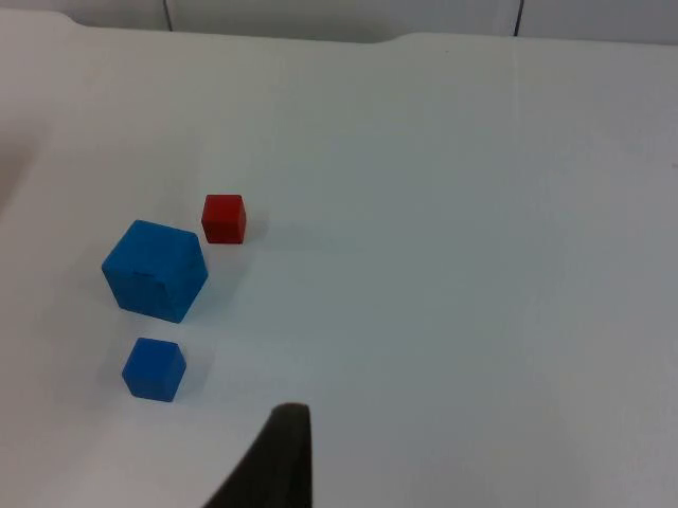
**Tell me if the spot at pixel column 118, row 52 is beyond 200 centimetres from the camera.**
Nope

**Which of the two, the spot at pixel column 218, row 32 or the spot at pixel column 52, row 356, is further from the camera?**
spot at pixel column 218, row 32

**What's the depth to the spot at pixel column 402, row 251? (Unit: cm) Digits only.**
53.5

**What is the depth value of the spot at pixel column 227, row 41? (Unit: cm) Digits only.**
74.8

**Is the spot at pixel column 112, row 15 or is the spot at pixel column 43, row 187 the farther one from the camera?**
spot at pixel column 112, row 15

